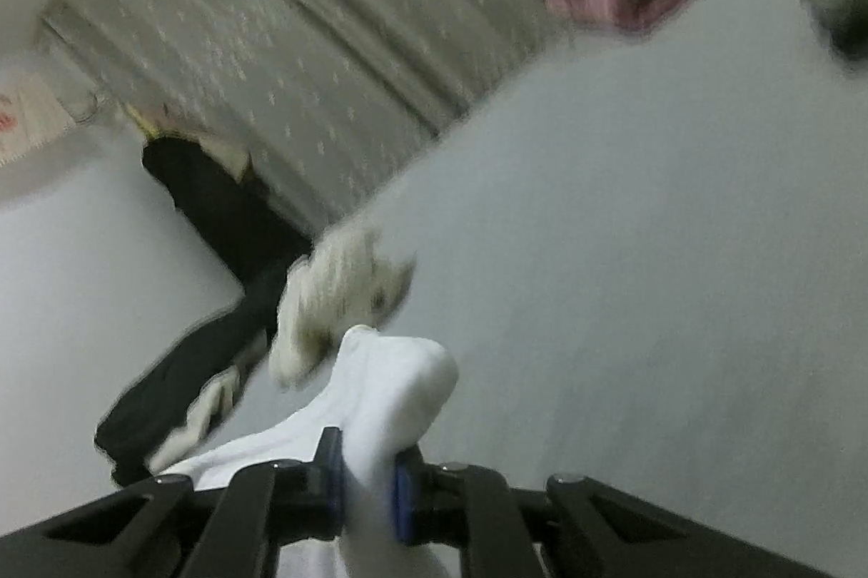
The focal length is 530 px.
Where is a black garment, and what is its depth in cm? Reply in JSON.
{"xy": [231, 217], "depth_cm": 267.9}
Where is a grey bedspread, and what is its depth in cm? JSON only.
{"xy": [310, 1], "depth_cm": 213.9}
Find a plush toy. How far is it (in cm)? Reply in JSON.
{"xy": [342, 287], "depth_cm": 64.9}
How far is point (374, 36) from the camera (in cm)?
218.8
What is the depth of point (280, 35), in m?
2.258
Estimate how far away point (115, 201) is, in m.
2.442
